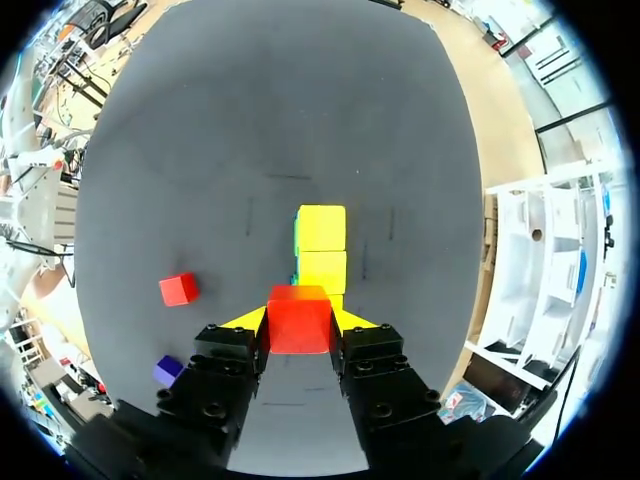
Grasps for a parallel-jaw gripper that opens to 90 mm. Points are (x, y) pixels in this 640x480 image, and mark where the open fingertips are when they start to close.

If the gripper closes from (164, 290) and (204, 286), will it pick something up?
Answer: Yes

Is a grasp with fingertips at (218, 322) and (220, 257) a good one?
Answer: No

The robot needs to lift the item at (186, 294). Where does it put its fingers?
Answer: [[176, 254], [186, 317]]

